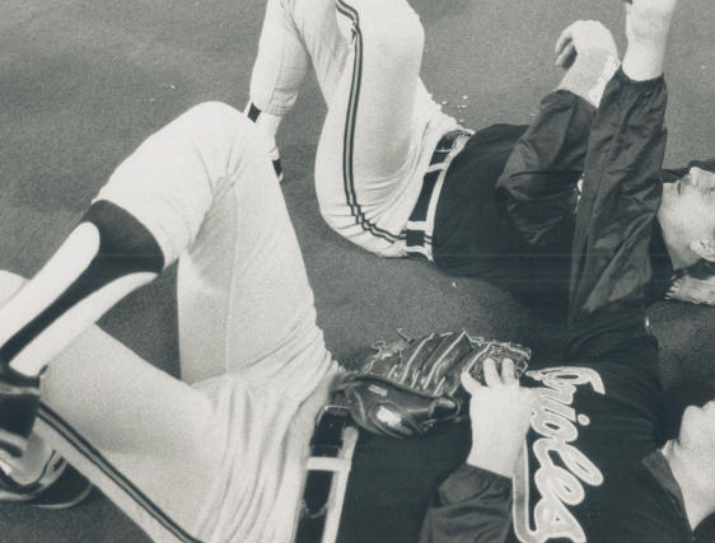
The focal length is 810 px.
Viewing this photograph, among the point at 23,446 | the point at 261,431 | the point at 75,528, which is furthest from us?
the point at 75,528

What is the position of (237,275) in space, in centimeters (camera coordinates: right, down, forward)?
(-22, 1, 148)

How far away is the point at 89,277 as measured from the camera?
1.19m

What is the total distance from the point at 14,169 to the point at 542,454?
1.65 metres

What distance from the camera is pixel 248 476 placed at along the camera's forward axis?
1345 millimetres

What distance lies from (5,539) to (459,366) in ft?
3.28

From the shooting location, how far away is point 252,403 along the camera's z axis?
1.43 meters

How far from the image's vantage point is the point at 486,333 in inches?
79.3

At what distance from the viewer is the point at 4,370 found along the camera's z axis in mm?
1103

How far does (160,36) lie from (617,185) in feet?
5.50

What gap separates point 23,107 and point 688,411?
78.5 inches

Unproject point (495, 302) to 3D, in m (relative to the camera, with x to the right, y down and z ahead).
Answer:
(0.35, 0.08, 2.07)

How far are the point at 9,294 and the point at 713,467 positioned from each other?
48.8 inches

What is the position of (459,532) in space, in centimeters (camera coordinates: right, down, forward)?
(16, 41, 125)

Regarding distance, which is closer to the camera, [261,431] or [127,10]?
[261,431]

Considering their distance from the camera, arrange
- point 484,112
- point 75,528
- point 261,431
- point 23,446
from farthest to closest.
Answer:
1. point 484,112
2. point 75,528
3. point 261,431
4. point 23,446

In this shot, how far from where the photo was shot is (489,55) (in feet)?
8.57

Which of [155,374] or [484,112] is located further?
[484,112]

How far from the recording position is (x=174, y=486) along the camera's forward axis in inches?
52.1

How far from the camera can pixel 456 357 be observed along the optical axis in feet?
5.04

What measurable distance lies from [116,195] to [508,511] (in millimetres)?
787

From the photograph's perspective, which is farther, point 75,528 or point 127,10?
point 127,10

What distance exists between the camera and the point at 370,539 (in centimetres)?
133
